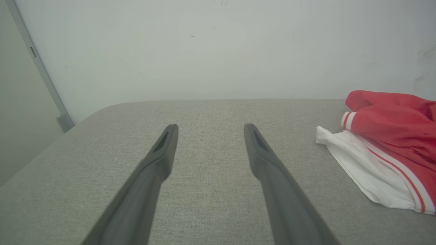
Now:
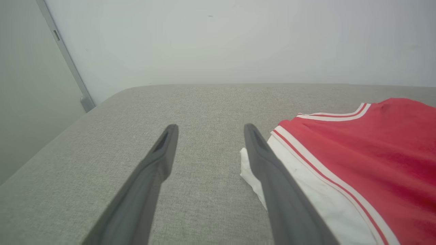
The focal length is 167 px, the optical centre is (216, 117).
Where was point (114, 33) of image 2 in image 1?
[95, 51]
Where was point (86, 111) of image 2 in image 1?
[63, 130]
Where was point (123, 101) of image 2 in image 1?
[104, 120]
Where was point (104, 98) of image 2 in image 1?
[84, 117]
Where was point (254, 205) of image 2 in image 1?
[235, 221]
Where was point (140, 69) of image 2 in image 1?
[122, 86]
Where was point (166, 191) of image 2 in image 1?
hidden
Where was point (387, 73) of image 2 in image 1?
[353, 87]
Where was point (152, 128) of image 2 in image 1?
[134, 149]
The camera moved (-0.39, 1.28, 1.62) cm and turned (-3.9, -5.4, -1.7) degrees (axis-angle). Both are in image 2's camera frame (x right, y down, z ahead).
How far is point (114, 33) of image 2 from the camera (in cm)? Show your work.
In image 1: (95, 51)
Lens distortion: small
Corrected for the turn = (95, 51) rotated by (3.9, 5.4, 1.7) degrees = (117, 39)
Parallax in y = 39 − 33 = 6 px, too small to triangulate
Depth ≈ 60.2 cm
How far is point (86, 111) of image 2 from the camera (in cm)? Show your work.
In image 1: (63, 130)
Lens distortion: too large to triangulate
Depth ≈ 77.2 cm
